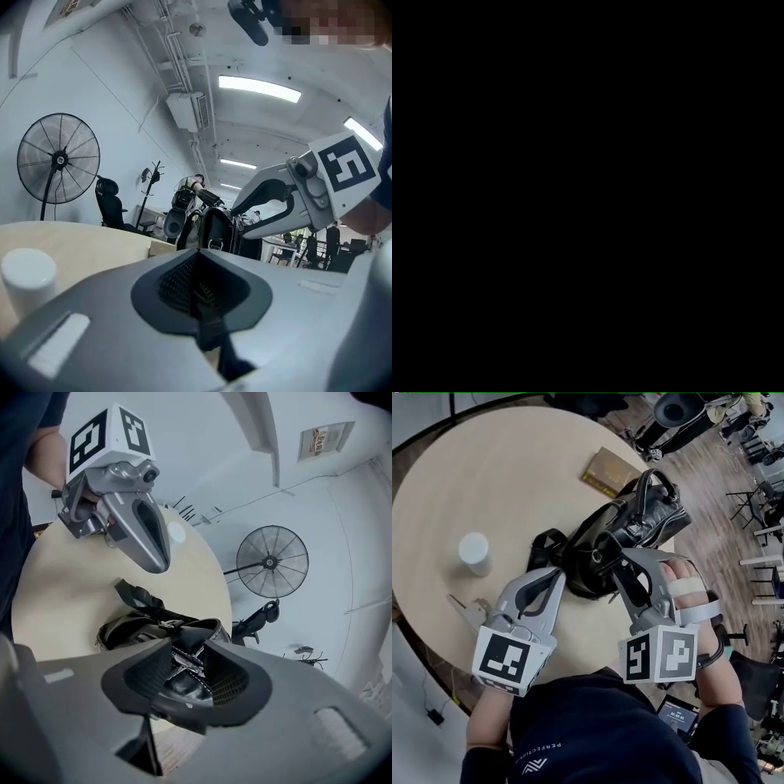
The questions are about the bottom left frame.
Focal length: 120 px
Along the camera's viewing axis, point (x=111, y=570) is 11.2 inches out.
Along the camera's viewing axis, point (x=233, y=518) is 53.9 inches out.
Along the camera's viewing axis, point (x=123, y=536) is 4.0 inches out.
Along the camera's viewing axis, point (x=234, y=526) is 55.7 inches out.
